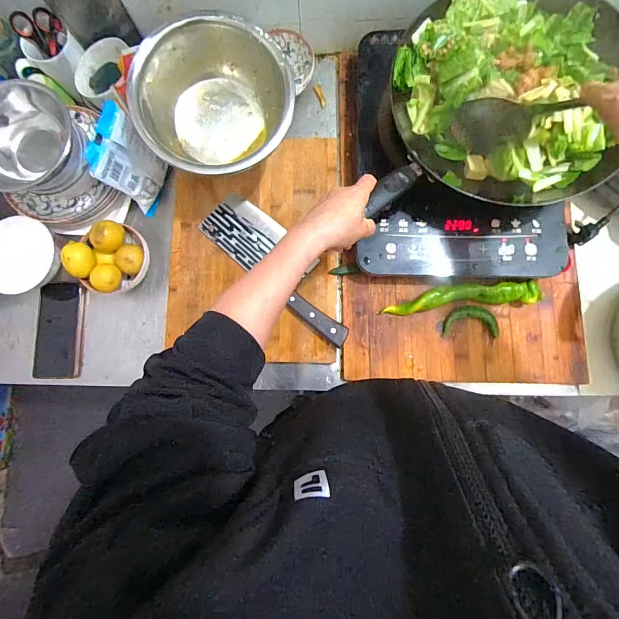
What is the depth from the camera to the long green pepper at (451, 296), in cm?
57.2
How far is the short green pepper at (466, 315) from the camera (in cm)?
57.0
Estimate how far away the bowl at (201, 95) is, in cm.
53.1
